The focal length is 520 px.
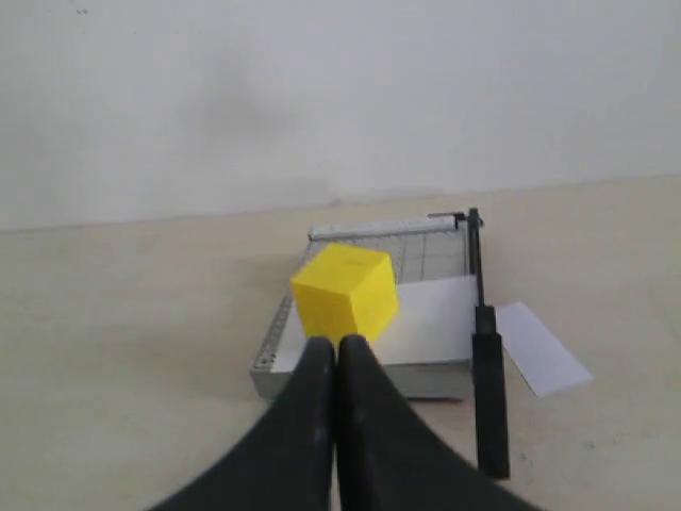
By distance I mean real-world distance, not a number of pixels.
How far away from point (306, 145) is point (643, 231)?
0.409 meters

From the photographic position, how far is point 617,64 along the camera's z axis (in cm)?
57.5

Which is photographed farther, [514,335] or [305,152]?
[305,152]

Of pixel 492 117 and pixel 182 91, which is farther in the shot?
pixel 182 91

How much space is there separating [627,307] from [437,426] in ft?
0.657

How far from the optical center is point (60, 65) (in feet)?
2.380

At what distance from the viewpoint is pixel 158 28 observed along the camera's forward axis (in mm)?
668

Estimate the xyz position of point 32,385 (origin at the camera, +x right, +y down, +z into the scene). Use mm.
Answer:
(-312, 155, 538)

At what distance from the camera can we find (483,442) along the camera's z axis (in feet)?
0.987

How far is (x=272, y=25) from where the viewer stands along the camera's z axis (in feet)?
2.077

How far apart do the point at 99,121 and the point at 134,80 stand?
0.096 meters

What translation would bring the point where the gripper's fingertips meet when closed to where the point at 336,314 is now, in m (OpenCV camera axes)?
(-0.001, 0.031, 0.289)

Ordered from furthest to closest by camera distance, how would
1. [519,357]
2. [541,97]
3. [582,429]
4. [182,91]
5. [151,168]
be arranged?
[151,168] > [182,91] > [541,97] > [519,357] > [582,429]

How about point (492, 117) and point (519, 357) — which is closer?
point (519, 357)

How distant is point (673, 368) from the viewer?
38.8 cm

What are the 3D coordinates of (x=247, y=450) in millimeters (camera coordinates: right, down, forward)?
(-13, 30, 73)

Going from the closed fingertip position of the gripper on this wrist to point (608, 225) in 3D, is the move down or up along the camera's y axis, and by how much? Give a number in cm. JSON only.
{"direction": "up", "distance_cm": 4.1}

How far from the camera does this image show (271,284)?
604 millimetres

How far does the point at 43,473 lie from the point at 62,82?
530 millimetres

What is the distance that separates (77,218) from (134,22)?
0.362m

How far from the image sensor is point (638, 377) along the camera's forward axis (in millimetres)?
388

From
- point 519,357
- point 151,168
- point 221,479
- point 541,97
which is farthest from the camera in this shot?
point 151,168

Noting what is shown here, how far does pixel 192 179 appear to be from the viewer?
2.564ft

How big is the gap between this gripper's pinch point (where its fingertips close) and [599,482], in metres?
0.289

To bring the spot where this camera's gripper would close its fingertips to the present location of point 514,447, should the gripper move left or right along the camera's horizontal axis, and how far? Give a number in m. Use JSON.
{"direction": "right", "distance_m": 0.120}

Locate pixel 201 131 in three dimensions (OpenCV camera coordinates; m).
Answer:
(-0.192, -0.143, 0.733)

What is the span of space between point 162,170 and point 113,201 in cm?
11.7
